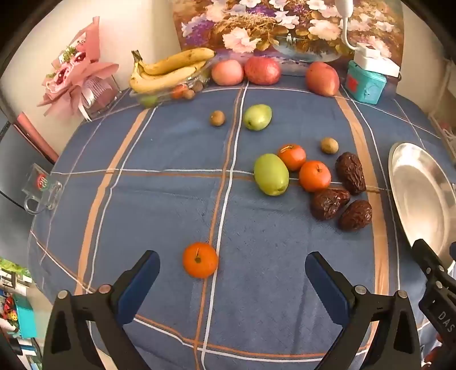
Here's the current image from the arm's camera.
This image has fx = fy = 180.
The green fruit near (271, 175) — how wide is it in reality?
39 millimeters.
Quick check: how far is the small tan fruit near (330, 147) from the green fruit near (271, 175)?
107 millimeters.
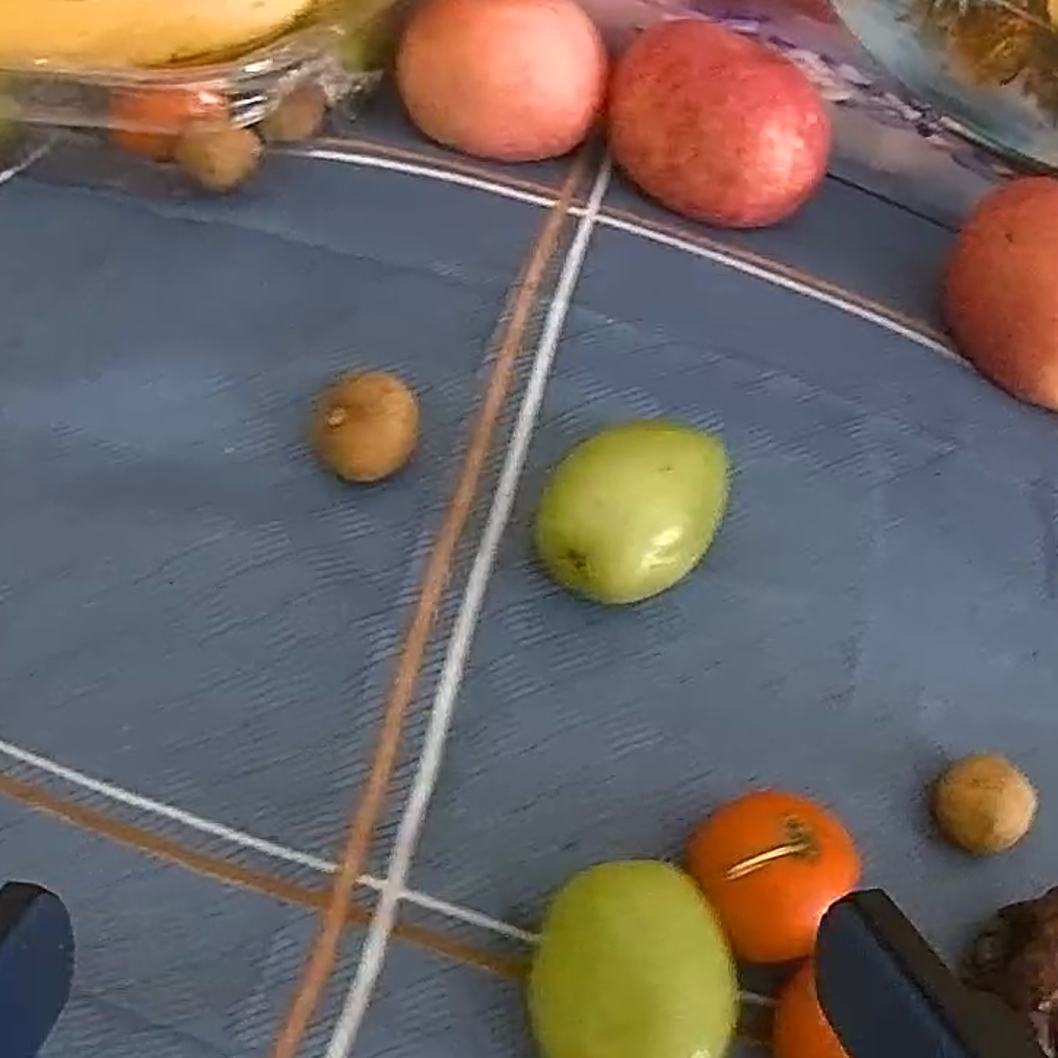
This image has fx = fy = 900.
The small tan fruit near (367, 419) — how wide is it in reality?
25 millimeters.
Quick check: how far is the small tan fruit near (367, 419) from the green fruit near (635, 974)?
136 millimeters.
